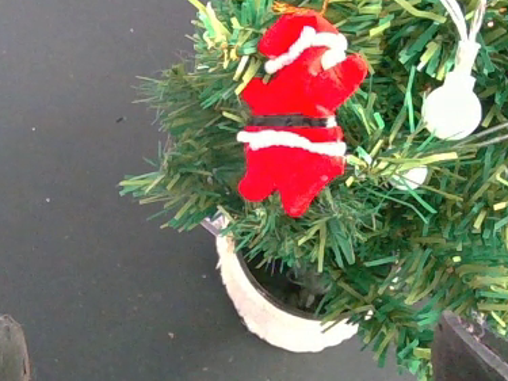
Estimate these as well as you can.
1. How far into the scene is the white ball at (451, 107), counting from the camera? A rough figure will do. Spell it out.
fourteen centimetres
2. Is the white ball at (451, 107)'s width bigger than 4 centimetres? Write 1 for yes and 0 for no.
0
